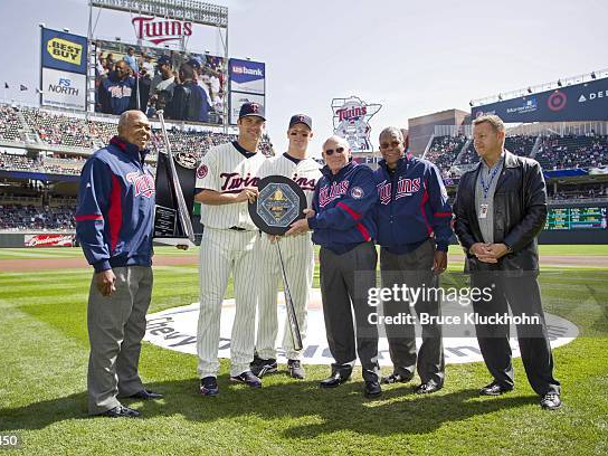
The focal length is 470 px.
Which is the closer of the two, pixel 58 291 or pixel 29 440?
pixel 29 440

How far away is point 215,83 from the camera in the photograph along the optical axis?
48.0 metres

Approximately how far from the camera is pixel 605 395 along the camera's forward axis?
3.61 metres

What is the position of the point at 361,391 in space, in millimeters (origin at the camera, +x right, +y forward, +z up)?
(470, 3891, -1339)

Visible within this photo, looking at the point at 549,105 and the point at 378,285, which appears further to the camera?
the point at 549,105

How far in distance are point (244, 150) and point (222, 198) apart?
2.04 ft

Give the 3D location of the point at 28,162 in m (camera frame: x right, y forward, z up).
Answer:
(-24.65, 41.90, 5.85)

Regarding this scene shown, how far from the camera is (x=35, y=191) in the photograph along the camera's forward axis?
44.8 meters

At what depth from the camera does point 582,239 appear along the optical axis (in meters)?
33.6

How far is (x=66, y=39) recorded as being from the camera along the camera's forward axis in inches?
1664

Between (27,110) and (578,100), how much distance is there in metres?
54.1

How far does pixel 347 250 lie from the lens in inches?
159

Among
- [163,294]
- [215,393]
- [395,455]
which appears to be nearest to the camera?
[395,455]

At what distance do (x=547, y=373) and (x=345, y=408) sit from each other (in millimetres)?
1522

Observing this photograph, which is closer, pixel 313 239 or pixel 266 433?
pixel 266 433

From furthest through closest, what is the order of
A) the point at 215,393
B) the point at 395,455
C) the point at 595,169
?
the point at 595,169, the point at 215,393, the point at 395,455

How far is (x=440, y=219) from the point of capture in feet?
13.6

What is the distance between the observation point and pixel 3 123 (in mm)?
43048

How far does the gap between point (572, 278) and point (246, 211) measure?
1025 cm

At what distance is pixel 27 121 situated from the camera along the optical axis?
1782 inches

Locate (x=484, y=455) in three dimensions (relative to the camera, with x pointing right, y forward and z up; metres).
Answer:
(1.00, 2.67, -1.27)

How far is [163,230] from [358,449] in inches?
94.2

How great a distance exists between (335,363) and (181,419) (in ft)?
4.70
